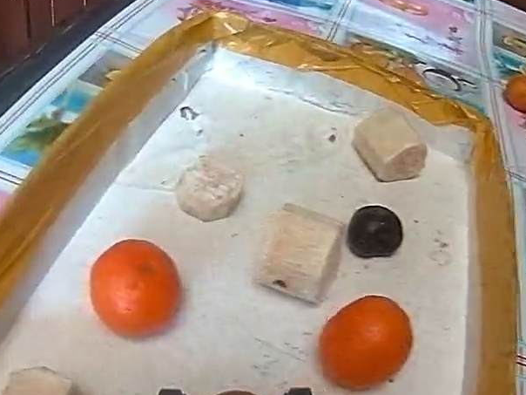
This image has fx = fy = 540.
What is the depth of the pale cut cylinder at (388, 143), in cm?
29.1
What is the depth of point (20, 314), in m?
0.198
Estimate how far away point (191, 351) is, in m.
0.201
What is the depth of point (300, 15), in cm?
42.9
